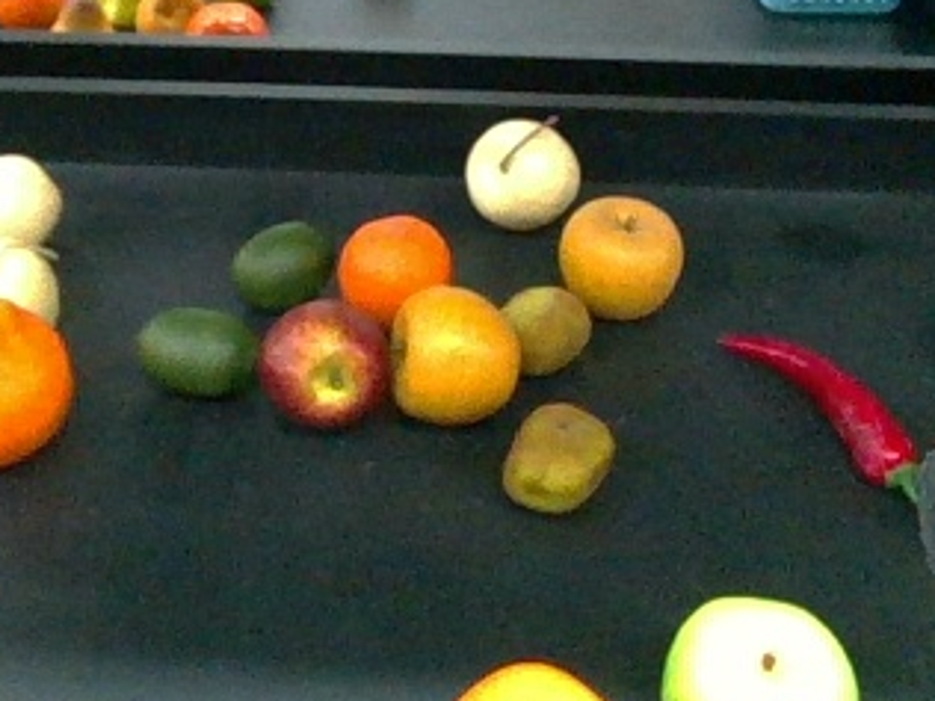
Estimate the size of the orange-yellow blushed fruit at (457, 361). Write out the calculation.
Real span ≈ 9.0 cm
Opposite edges: (457, 285), (457, 427)
Span in the image = 427 - 285 = 142 px
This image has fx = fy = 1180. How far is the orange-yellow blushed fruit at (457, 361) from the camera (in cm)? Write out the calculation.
Depth = focal length × real span / span in the image = 1180 × 9.0 / 142 = 74.8 cm
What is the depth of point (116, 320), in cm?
86.4
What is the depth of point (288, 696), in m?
0.58
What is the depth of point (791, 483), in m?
0.71
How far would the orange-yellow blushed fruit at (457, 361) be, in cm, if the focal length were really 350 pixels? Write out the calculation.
Depth = focal length × real span / span in the image = 350 × 9.0 / 142 = 22.2 cm
